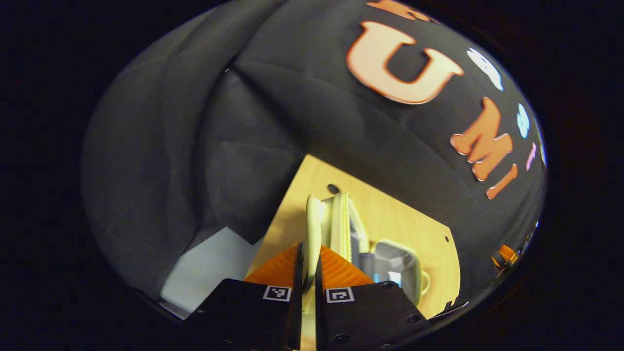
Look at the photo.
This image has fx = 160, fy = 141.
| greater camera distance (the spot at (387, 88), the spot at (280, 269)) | The spot at (387, 88). |
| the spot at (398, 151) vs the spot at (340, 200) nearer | The spot at (340, 200). |
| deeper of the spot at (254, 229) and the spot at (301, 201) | The spot at (254, 229). |
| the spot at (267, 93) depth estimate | 428 mm. |
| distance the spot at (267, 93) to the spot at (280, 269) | 530 mm. |
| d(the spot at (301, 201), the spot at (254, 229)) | 560 mm. |
